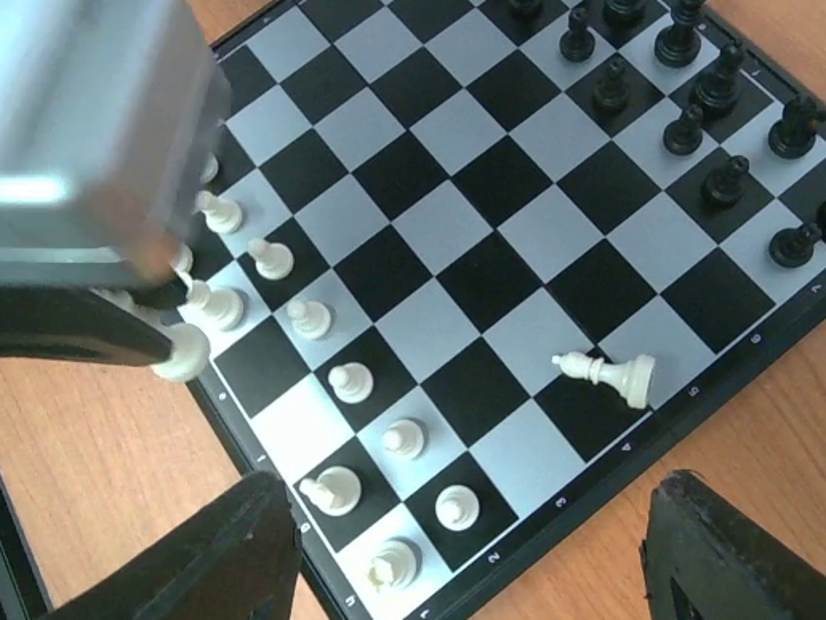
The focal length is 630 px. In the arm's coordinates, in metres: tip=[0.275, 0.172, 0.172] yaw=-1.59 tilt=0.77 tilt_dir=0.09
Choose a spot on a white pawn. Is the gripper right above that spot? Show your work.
White pawn: pixel (309, 316)
Spot straight below the gripper: (511, 495)
Gap right in the image ≈ -0.078 m
Gap up in the image ≈ 0.067 m
Image right, in the arm's axes = (cos(yaw), sin(yaw)) = (cos(-1.59), sin(-1.59)) = (-0.019, -1.000)
Image up, in the arm's axes = (-sin(yaw), cos(yaw)) = (1.000, -0.019)
Move = gap right × image right + gap up × image up = -0.078 × (-0.019, -1.000) + 0.067 × (1.000, -0.019) = (0.068, 0.077) m
Goal = tip + move = (0.275, 0.172) + (0.068, 0.077) = (0.343, 0.249) m
Distance to move = √(0.068² + 0.077²) = 0.103 m
Lined up (within 0.02 m)? 0.103 ≥ 0.02, so no
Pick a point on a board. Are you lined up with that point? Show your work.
Board: pixel (484, 226)
Spot straight below the gripper: (511, 495)
Gap right in the image ≈ -0.010 m
Gap up in the image ≈ 0.108 m
Image right, in the arm's axes = (cos(yaw), sin(yaw)) = (cos(-1.59), sin(-1.59)) = (-0.019, -1.000)
Image up, in the arm's axes = (-sin(yaw), cos(yaw)) = (1.000, -0.019)
Move = gap right × image right + gap up × image up = -0.010 × (-0.019, -1.000) + 0.108 × (1.000, -0.019) = (0.108, 0.008) m
Goal = tip + move = (0.275, 0.172) + (0.108, 0.008) = (0.383, 0.180) m
Distance to move = √(0.108² + 0.008²) = 0.108 m
Lined up (within 0.02 m)? 0.108 ≥ 0.02, so no
